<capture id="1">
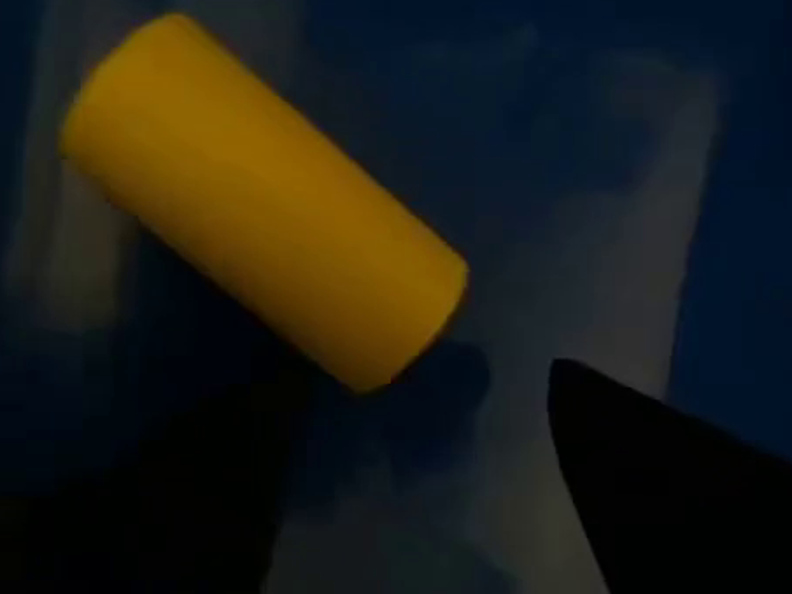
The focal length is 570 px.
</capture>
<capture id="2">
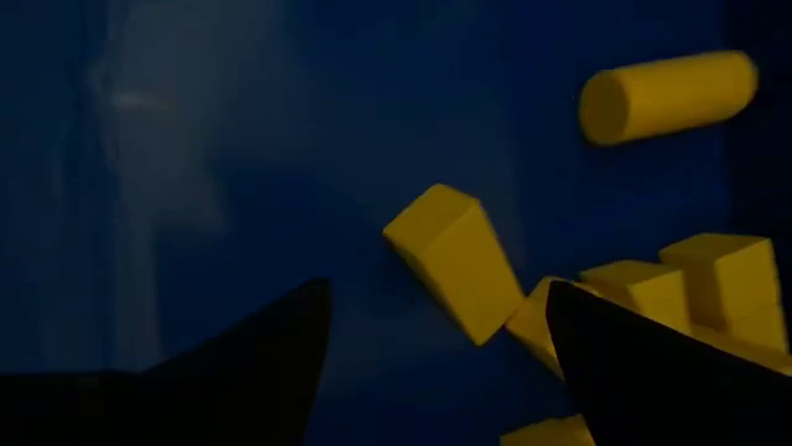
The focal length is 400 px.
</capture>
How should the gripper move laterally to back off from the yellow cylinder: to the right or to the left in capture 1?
right
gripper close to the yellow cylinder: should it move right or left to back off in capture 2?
left
